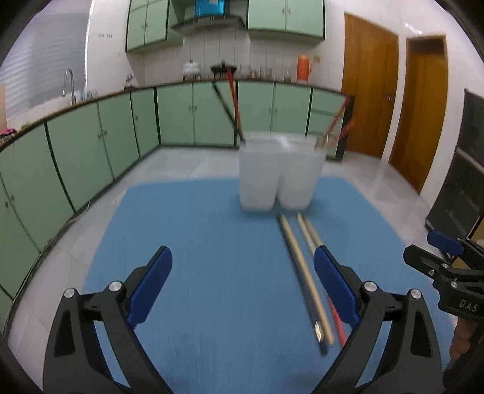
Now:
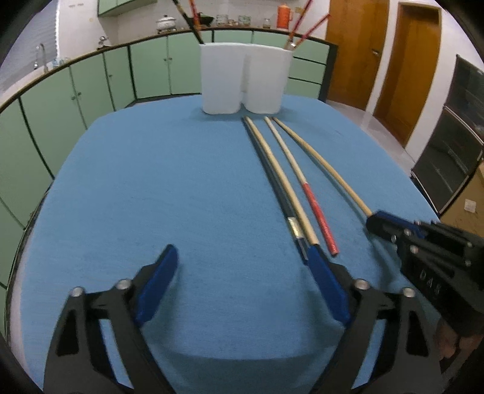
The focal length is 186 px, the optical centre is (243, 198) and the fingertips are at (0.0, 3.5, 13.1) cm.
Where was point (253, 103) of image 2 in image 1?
[287, 200]
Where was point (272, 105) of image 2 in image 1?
[304, 201]
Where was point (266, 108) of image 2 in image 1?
[297, 203]
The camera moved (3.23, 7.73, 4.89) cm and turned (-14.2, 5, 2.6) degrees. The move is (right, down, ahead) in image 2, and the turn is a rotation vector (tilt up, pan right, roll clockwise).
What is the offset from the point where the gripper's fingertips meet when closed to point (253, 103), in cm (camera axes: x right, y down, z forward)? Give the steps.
Same point in image 1: (287, 200)
Lens distortion: too large to triangulate
Depth ≈ 28.8 cm
Right of the camera ≈ 1.7 cm
Down from the camera ≈ -16.1 cm
Offset = (right, down, depth) - fingertips = (1.7, -16.1, 28.8) - (0.0, 3.5, 13.1) = (1.7, -19.6, 15.7) cm
Would closing now pinch that exact spot? no
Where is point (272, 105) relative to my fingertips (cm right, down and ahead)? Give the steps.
Same point in image 1: (304, 201)
Lens distortion: too large to triangulate
Depth ≈ 29.1 cm
Right of the camera ≈ 5.1 cm
Down from the camera ≈ -16.1 cm
Offset = (right, down, depth) - fingertips = (5.1, -16.1, 29.1) - (0.0, 3.5, 13.1) = (5.1, -19.6, 16.0) cm
Would closing now pinch that exact spot? no
